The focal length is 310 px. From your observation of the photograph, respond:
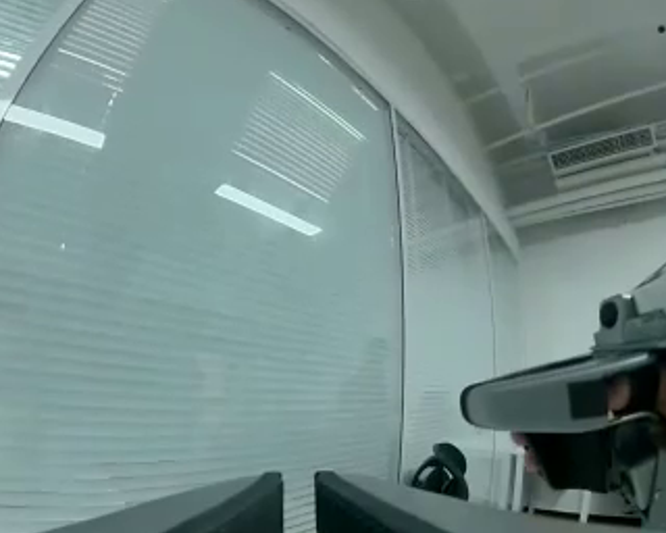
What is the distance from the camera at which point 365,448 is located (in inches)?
28.57

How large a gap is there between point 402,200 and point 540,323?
219.8 centimetres

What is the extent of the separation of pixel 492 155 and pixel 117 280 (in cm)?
296.5

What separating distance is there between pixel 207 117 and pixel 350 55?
789 millimetres

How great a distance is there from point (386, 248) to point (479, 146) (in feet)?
6.339

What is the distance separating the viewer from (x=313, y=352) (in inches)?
26.42

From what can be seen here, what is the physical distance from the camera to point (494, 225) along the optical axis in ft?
7.009

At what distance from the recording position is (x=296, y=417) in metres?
0.597

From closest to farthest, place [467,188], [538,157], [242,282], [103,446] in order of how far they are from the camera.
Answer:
[103,446]
[242,282]
[467,188]
[538,157]

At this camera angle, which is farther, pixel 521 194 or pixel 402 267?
pixel 521 194

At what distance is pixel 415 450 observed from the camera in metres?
0.857

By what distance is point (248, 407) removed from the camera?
52.5 cm

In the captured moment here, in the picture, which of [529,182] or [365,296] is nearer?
[365,296]

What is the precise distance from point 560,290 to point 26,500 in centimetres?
332.8

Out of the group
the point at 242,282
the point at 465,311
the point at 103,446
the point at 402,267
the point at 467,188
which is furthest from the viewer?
the point at 467,188

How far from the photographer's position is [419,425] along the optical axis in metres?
0.898

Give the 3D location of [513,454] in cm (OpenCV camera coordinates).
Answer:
(125.5, 121.0, 174.5)

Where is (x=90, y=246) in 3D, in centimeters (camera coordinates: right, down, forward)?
(-36.4, -4.3, 39.7)

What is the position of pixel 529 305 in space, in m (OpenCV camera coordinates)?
(1.767, 0.293, 2.603)

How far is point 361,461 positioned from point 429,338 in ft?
1.652

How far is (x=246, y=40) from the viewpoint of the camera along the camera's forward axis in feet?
2.534

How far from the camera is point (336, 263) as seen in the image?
799mm

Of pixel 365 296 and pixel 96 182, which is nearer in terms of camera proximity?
pixel 96 182
